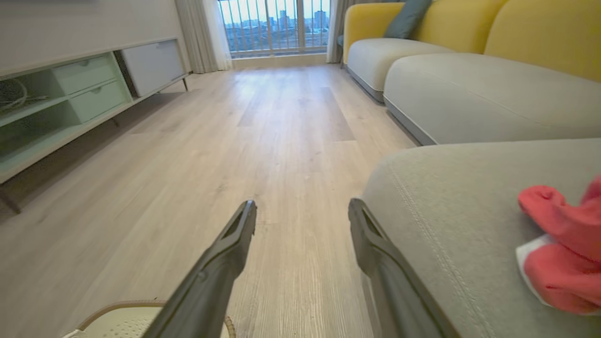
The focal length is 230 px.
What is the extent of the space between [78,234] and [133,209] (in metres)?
0.188

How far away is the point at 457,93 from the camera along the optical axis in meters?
0.866

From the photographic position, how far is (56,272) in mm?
703

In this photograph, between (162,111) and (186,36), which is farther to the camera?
(186,36)

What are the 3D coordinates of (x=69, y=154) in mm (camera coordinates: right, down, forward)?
(-1443, -100, 1432)

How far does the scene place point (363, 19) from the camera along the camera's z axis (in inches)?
101.36

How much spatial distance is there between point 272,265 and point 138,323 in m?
0.329

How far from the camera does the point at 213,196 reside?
0.976 metres

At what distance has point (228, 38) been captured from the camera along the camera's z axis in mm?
3622

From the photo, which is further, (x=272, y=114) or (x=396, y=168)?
(x=272, y=114)

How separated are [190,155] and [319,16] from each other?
11.131 feet

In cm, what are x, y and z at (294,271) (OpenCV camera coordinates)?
(-1.4, 28.5, 66.1)

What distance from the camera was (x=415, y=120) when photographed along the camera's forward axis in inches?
46.46

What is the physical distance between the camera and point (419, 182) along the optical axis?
38.0cm

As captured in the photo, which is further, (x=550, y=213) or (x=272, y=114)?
(x=272, y=114)

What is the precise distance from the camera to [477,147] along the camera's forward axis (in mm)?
428

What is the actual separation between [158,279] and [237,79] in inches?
110.96

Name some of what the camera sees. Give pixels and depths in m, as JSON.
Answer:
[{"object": "seat", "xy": [450, 187], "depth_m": 0.344}, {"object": "clothing", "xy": [561, 243], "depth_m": 0.189}, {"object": "low pale-green cabinet", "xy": [70, 103], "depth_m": 1.205}]
